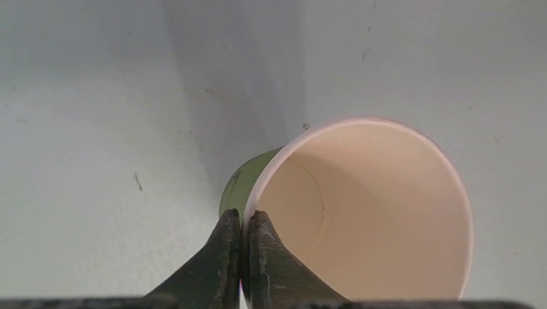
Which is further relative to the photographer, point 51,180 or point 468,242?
point 51,180

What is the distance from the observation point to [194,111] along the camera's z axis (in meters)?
0.248

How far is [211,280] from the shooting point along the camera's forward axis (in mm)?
86

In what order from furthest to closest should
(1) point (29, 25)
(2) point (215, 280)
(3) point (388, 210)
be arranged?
(1) point (29, 25) → (3) point (388, 210) → (2) point (215, 280)

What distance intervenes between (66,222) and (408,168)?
18.1cm

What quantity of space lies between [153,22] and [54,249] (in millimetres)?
136

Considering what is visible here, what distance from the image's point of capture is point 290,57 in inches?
10.31

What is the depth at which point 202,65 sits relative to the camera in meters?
0.247

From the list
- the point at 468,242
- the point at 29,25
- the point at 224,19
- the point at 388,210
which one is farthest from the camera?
the point at 224,19

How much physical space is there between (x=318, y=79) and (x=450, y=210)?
0.422 feet

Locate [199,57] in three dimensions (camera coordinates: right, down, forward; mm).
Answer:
(-42, -54, 245)

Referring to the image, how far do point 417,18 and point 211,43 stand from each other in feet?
0.438

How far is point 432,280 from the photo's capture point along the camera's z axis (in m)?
0.170

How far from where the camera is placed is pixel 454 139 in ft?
1.001

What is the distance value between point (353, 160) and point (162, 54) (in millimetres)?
121

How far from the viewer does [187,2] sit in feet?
0.787

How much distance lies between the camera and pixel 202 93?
9.78 inches

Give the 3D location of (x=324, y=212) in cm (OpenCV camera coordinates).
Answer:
(2.8, 3.3, 24.9)

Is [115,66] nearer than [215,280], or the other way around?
[215,280]

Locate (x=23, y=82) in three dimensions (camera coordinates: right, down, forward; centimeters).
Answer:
(-12.9, -3.7, 22.0)

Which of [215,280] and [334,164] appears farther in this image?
[334,164]

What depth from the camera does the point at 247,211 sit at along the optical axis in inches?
5.32

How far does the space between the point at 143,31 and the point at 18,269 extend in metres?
0.148
